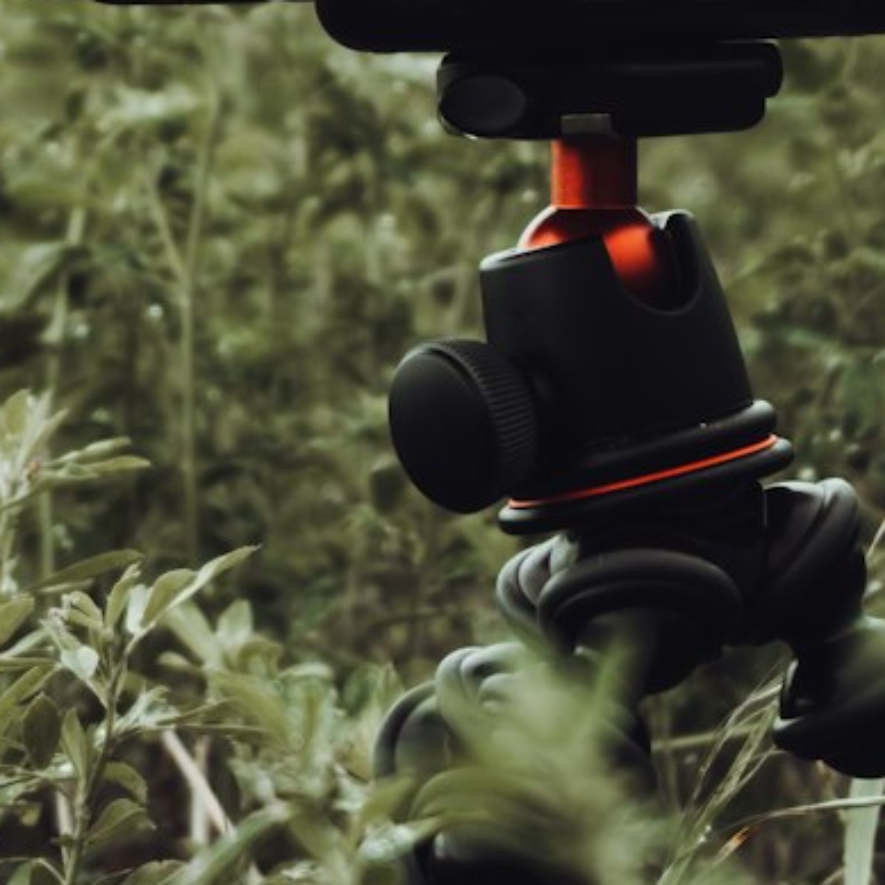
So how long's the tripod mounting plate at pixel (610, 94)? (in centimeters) 5.1 centimeters.
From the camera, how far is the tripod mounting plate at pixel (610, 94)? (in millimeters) 645 millimeters.
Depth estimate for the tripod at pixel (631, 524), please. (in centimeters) 64.7 centimeters.
